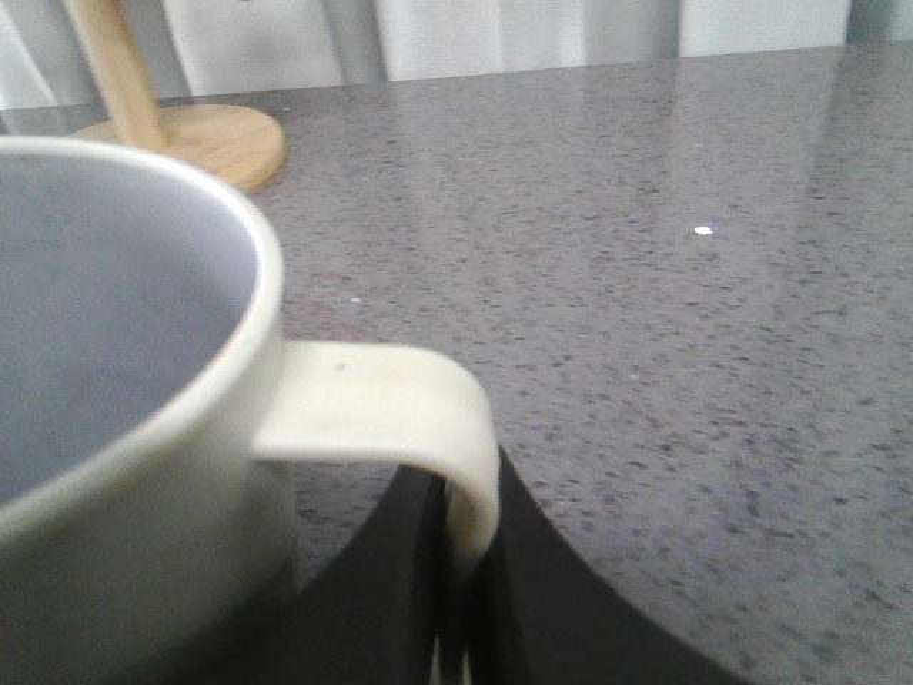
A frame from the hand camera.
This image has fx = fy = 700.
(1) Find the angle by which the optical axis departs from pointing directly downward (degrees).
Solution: 52
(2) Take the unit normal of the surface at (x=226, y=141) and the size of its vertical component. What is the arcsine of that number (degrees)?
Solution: 88
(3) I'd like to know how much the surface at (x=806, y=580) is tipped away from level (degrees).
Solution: 0
